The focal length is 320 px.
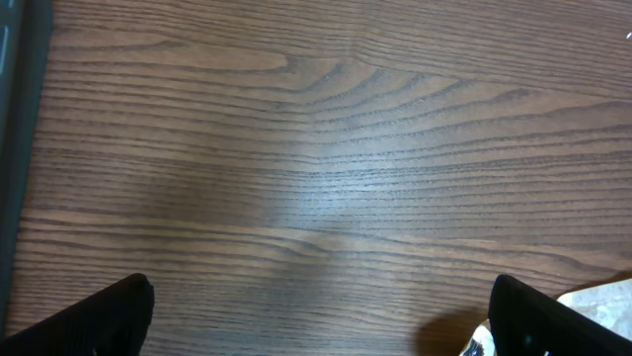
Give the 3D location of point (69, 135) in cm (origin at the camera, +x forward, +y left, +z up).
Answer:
(21.3, 16.7, 2.9)

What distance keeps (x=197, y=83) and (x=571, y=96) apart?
0.288m

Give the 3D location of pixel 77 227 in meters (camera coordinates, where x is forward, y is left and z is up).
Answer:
(0.210, 0.159, -0.032)

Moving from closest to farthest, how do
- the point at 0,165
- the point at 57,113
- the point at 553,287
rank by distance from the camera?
the point at 0,165
the point at 57,113
the point at 553,287

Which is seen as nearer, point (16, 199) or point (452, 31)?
point (16, 199)

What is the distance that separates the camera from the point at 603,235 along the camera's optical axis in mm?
248

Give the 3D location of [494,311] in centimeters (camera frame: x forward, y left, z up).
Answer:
(8.6, -4.8, -3.6)

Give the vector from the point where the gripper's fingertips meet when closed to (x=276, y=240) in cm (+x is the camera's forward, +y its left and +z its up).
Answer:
(12.7, 2.7, -0.9)

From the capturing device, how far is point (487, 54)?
0.813ft

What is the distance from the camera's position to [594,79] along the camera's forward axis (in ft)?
0.840

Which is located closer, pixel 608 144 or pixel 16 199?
pixel 16 199

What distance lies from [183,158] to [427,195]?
0.175 m

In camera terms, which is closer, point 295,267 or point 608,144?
point 295,267

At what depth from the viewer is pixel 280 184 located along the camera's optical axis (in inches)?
8.87

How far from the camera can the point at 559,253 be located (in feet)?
0.799

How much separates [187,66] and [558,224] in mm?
301

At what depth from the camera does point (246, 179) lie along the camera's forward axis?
22.3 cm

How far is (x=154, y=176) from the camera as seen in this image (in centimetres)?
21.7

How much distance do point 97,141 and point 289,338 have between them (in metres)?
0.187

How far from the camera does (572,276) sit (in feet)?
0.799

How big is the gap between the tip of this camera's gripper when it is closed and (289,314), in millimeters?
140

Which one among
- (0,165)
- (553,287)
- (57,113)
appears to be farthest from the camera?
(553,287)

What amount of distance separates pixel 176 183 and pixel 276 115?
0.274 feet

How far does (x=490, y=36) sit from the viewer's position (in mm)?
249

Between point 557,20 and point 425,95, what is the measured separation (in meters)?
0.131

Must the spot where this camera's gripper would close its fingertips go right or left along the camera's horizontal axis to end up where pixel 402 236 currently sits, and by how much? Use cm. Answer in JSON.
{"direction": "right", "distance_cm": 6.2}

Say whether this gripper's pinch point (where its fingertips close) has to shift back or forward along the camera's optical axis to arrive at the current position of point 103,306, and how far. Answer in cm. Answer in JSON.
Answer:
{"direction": "back", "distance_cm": 2.2}
